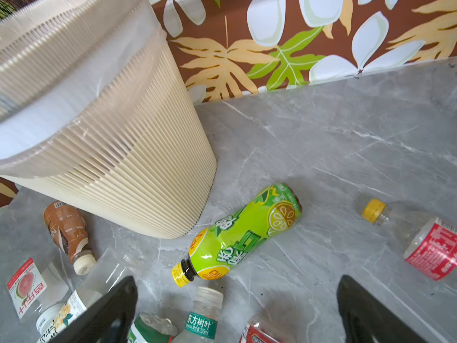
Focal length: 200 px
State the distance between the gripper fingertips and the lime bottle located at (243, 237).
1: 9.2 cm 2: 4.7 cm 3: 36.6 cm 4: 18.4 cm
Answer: 4
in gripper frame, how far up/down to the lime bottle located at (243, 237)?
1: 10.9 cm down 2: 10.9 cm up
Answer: 1
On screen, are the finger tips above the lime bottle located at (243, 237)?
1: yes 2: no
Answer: 2
